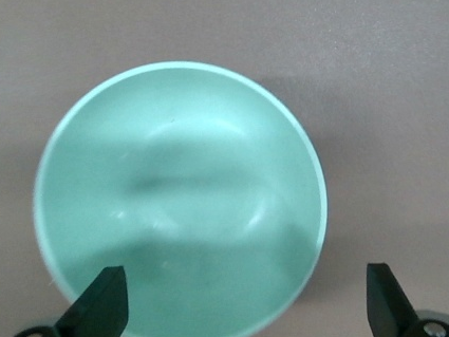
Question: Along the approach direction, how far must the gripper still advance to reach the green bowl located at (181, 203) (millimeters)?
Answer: Around 66 mm forward.

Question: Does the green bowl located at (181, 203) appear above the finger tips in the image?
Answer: Yes.

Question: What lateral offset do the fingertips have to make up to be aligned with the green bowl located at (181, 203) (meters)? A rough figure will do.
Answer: Approximately 0.04 m left.

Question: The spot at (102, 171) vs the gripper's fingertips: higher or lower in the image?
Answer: In the image, the spot at (102, 171) appears higher than the gripper's fingertips.

